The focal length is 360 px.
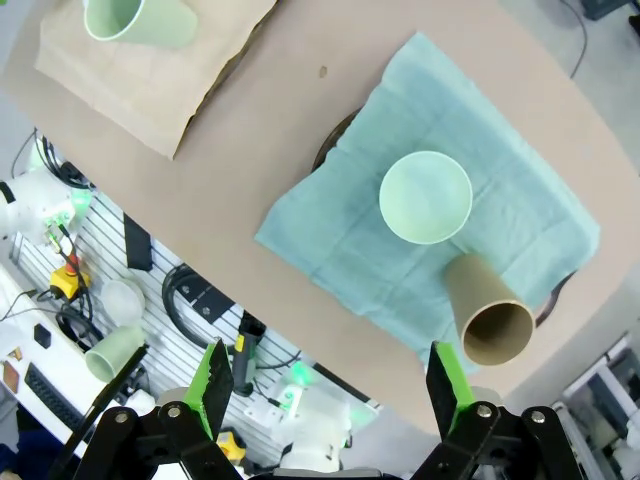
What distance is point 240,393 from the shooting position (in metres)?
0.758

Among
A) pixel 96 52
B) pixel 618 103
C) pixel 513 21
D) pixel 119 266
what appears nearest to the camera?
pixel 513 21

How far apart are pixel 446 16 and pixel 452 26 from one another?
0.016m

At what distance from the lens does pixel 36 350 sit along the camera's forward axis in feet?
2.623

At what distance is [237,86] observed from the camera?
1.468ft

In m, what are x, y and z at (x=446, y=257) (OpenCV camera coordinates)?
(0.170, 0.012, 0.492)

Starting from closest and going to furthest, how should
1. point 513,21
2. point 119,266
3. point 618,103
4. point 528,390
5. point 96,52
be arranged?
point 513,21, point 96,52, point 119,266, point 618,103, point 528,390

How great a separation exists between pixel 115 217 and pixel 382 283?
1.890 feet

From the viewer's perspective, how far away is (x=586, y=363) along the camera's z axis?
5.062 feet

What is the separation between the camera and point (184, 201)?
514mm

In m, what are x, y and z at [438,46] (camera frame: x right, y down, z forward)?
(0.146, -0.261, 0.402)

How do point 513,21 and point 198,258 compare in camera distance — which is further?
point 198,258

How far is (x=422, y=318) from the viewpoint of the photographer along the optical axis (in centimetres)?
52.0

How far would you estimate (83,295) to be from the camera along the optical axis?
746 millimetres

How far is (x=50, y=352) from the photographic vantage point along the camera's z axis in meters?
0.790

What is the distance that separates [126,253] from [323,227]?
484mm

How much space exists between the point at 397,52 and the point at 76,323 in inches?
36.71

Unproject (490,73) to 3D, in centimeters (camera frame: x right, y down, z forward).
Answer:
(21.7, -23.1, 40.5)

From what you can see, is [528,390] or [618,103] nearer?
[618,103]

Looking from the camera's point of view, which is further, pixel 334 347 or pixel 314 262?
pixel 334 347

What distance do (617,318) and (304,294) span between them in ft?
5.979

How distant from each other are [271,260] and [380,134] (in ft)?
0.784

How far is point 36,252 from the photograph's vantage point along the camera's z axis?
75.1cm
